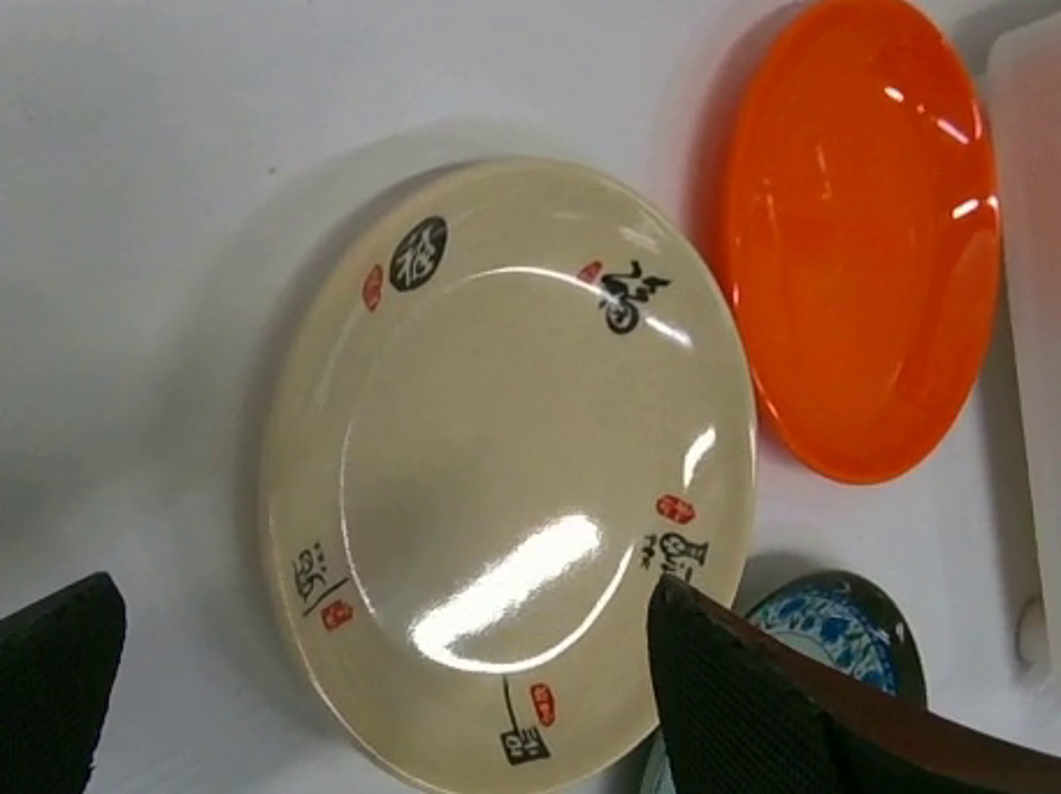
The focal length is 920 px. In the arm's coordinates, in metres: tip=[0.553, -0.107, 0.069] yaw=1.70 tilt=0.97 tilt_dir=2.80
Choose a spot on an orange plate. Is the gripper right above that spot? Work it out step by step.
Orange plate: at (862, 205)
Going straight down, the gripper lands at: (264, 556)
Offset right in the picture ≈ 0.205 m
Offset up in the picture ≈ 0.100 m
Picture right, in the arm's axes = (cos(yaw), sin(yaw)) = (cos(1.70), sin(1.70)) = (-0.129, 0.992)
Picture up, in the arm's axes = (-sin(yaw), cos(yaw)) = (-0.992, -0.129)
Move = offset right × picture right + offset up × picture up = 0.205 × (-0.129, 0.992) + 0.100 × (-0.992, -0.129) = (-0.126, 0.190) m
Goal = tip + move = (0.553, -0.107) + (-0.126, 0.190) = (0.427, 0.083) m
Distance to move = √((-0.126)² + 0.190²) = 0.228 m
Lined up (within 0.02 m)? 0.228 ≥ 0.02, so no
